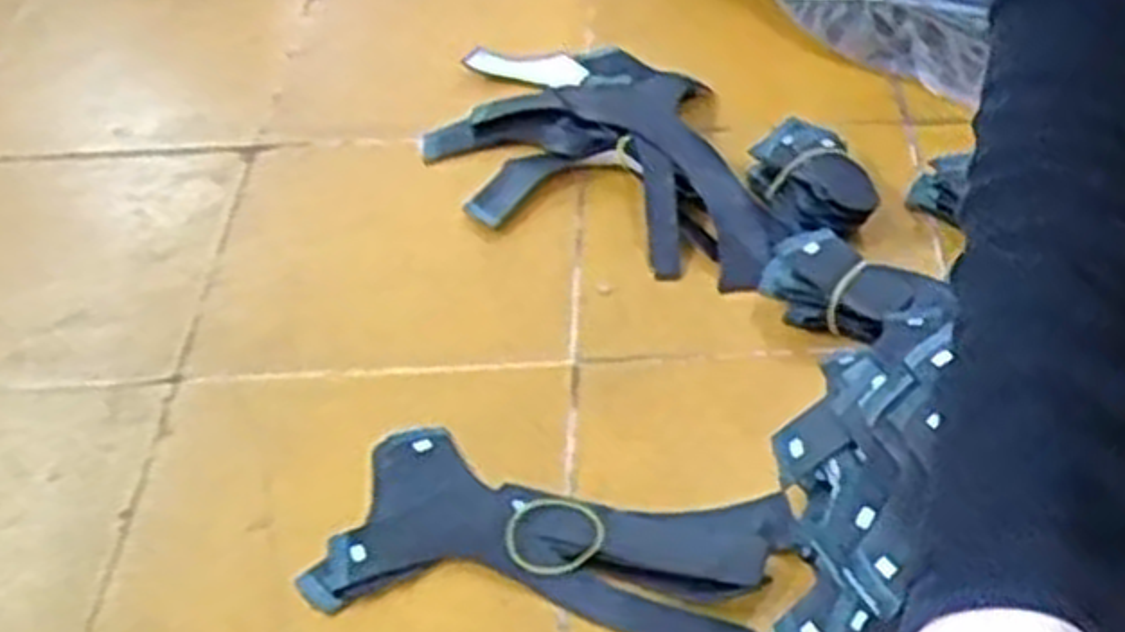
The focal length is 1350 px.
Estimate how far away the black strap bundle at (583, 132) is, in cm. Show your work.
Endpoints: (427, 132), (783, 238)
True size: about 21.9 cm
Apparent size = sqrt((783 - 427)^2 + (238 - 132)^2) = 371 px
Distance from the camera = focal length * true size / apparent size = 1350 * 21.9 / 371 = 79.7 cm
